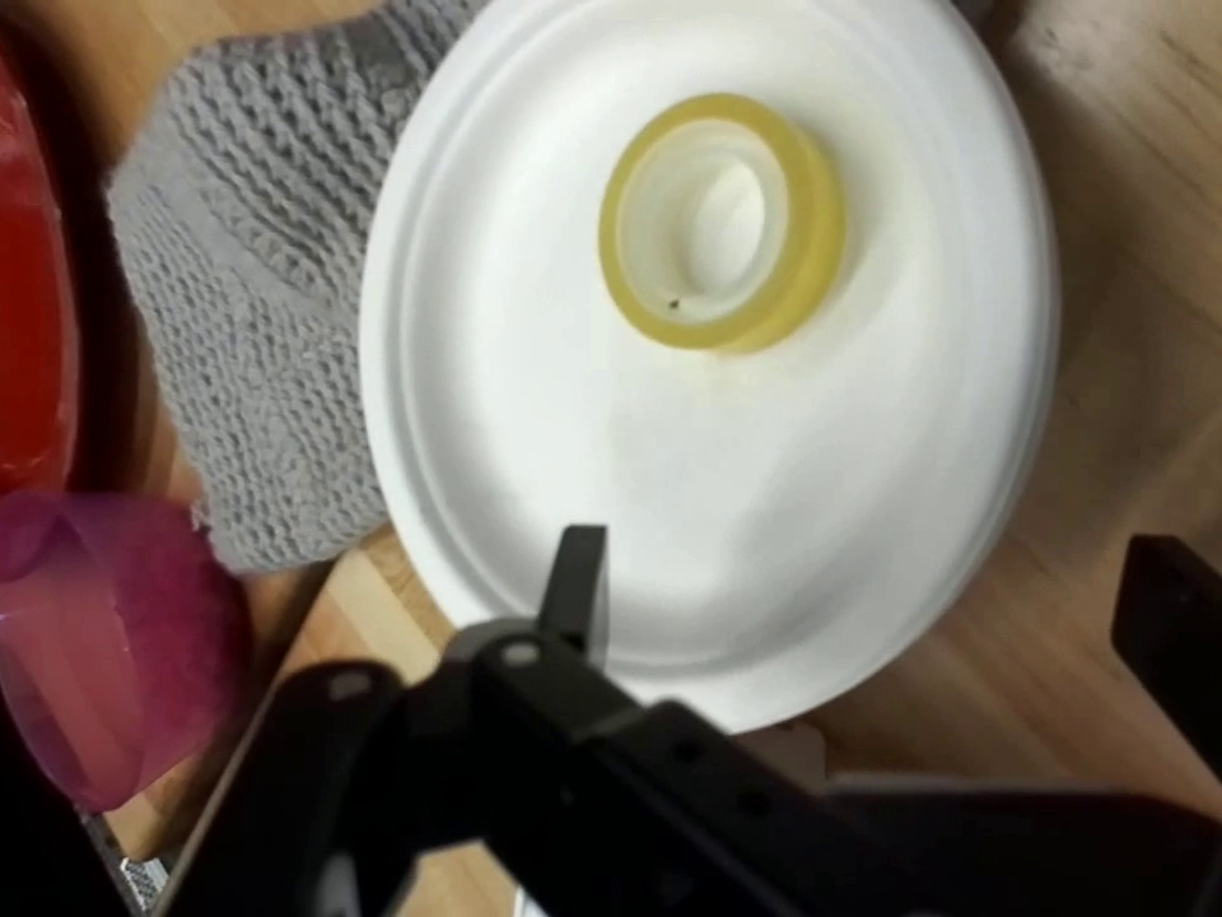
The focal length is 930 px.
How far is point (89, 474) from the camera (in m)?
0.389
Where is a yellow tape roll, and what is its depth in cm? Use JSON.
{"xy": [723, 205], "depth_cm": 17.2}
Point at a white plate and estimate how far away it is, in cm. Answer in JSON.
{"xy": [797, 473], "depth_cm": 17.2}
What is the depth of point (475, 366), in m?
0.211
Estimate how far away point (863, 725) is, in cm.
21.2
